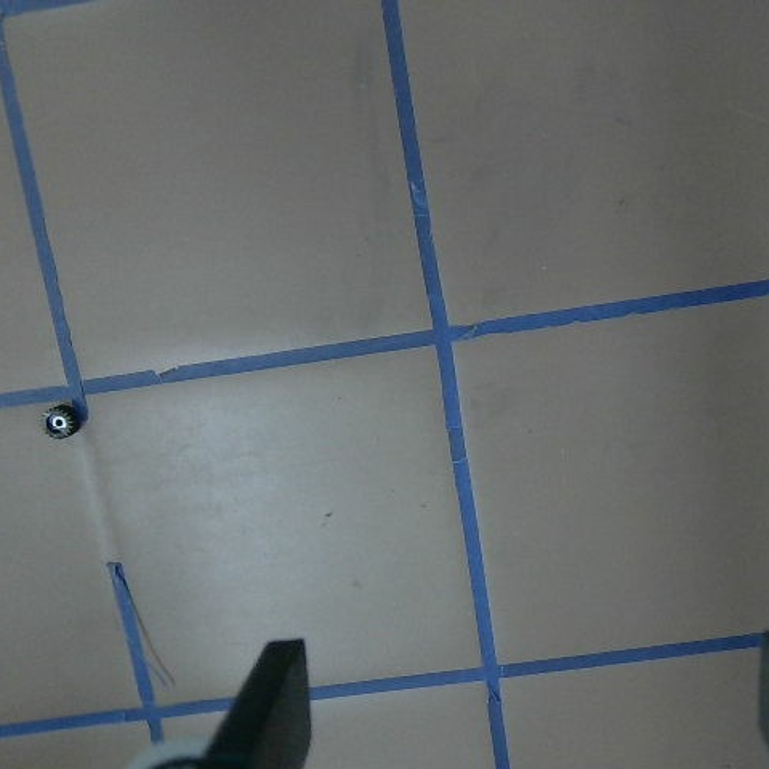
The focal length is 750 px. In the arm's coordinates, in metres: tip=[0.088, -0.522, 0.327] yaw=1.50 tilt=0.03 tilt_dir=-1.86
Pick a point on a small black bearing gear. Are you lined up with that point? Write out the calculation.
Small black bearing gear: pixel (60, 417)
Spot straight below the gripper: (506, 418)
Offset right in the image: about -0.292 m
Offset up in the image: about 0.009 m
Image right, in the arm's axes = (cos(yaw), sin(yaw)) = (cos(1.50), sin(1.50)) = (0.071, 0.997)
Image up, in the arm's axes = (-sin(yaw), cos(yaw)) = (-0.997, 0.071)
Move = offset right * image right + offset up * image up = -0.292 * (0.071, 0.997) + 0.009 * (-0.997, 0.071) = (-0.030, -0.290) m
New position = tip + move = (0.088, -0.522) + (-0.030, -0.290) = (0.058, -0.812) m
Distance to move = sqrt((-0.030)^2 + (-0.290)^2) = 0.292 m
Lined up (within 0.02 m)? 0.292 >= 0.02, so no
